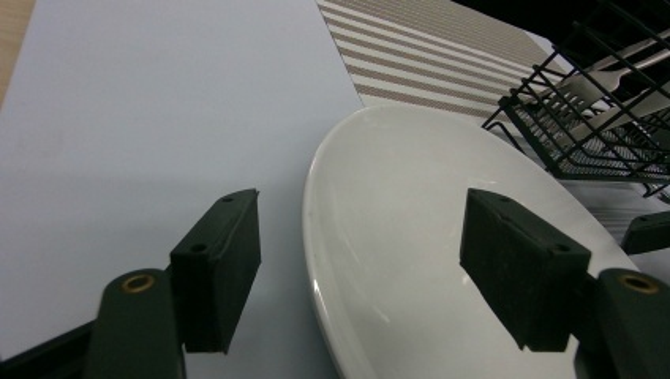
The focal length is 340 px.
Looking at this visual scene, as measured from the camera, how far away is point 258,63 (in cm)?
21.6

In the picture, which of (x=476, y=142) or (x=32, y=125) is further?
(x=476, y=142)

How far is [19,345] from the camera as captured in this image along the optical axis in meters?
0.092

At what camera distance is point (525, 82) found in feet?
0.833

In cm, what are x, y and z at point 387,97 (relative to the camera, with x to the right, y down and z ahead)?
(4.0, -7.0, 25.7)

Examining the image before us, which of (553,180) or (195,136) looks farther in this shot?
(553,180)

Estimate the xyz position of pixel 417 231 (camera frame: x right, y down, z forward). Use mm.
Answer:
(42, 21, 172)

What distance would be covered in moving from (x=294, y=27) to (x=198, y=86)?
4.64 inches

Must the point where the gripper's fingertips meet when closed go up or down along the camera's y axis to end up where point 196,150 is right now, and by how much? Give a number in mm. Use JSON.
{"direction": "up", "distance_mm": 26}

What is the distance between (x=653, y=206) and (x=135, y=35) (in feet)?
1.571

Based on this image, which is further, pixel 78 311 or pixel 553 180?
pixel 553 180

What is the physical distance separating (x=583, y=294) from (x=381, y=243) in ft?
0.313

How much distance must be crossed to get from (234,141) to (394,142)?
0.283 feet

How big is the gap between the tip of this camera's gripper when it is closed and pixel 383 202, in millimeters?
61

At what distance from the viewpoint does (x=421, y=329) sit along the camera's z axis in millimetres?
131

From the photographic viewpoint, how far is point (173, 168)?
145 mm

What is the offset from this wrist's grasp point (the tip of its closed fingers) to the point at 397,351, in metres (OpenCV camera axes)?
(0.012, 0.048, 0.004)

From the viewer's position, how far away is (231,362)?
111 mm

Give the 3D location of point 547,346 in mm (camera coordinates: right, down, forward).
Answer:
(44, 32, 71)

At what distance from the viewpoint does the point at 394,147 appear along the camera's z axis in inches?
7.57

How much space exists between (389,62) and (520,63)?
0.270 metres

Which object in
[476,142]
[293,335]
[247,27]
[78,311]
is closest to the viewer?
[78,311]

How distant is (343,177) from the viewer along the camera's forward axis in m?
0.167

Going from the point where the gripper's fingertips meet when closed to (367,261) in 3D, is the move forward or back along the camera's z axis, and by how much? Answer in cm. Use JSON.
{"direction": "forward", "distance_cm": 3.1}

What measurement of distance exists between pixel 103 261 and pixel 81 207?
0.90 inches

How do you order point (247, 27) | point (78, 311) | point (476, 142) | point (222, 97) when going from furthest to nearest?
point (247, 27) > point (476, 142) > point (222, 97) > point (78, 311)

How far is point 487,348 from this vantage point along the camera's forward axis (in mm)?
140
